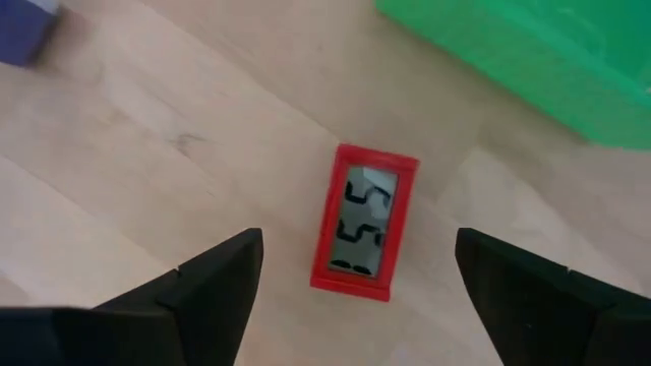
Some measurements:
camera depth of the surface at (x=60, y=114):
15.2 cm
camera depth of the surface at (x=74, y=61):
15.2 cm
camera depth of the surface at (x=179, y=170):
15.4 cm
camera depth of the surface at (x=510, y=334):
8.0 cm
